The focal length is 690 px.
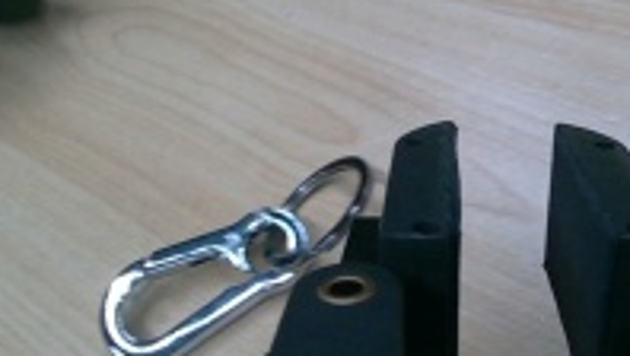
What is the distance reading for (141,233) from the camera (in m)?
0.181

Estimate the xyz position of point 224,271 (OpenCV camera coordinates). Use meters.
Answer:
(-0.020, 0.021, 0.164)

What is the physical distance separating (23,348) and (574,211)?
140 millimetres

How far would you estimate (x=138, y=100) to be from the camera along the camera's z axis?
21.1cm

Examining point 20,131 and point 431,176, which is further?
point 20,131

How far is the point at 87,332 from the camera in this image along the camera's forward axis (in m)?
0.171

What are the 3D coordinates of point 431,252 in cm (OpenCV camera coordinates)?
(1.3, 0.8, 7.4)

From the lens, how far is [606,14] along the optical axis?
0.156 metres

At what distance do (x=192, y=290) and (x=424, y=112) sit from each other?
67 mm

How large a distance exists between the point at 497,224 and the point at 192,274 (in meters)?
0.071

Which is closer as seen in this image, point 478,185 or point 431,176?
point 431,176

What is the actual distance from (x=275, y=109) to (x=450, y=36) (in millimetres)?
49

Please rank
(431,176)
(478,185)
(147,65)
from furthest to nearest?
(147,65) → (478,185) → (431,176)

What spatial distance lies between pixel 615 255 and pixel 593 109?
0.084 metres

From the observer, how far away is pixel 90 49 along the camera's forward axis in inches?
9.25

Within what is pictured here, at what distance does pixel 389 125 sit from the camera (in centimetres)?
16.6

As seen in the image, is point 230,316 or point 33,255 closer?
point 230,316

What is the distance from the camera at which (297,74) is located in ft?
0.619

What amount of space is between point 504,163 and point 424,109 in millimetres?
27

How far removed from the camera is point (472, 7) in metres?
0.175

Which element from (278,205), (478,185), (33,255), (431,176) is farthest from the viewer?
(33,255)

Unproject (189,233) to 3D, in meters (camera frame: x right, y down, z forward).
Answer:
(-0.029, 0.013, 0.174)

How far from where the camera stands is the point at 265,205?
169mm
